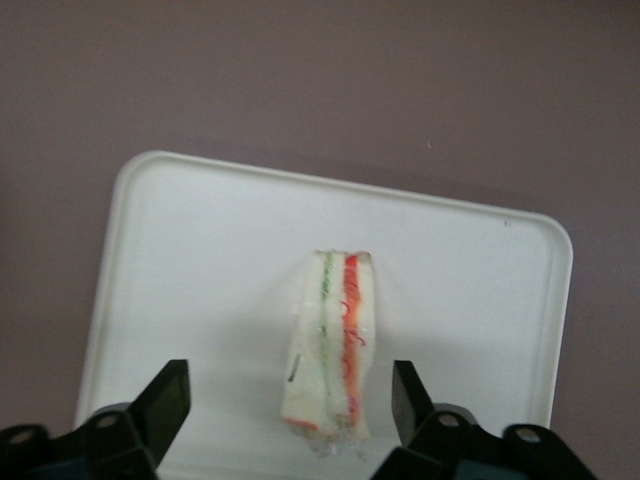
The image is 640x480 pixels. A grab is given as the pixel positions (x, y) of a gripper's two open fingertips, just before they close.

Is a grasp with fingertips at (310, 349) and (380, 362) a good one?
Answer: Yes

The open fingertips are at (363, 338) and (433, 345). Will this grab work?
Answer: No

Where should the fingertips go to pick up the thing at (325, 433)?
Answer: [[306, 347], [386, 352]]

